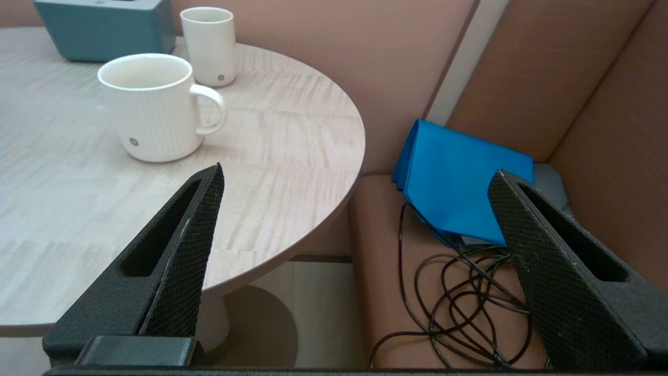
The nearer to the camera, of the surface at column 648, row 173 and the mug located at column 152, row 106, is the mug located at column 152, row 106.
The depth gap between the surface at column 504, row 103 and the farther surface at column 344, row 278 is three hundred seventy-seven millimetres.
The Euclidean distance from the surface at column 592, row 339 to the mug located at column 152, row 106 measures three hundred seventy-one millimetres.
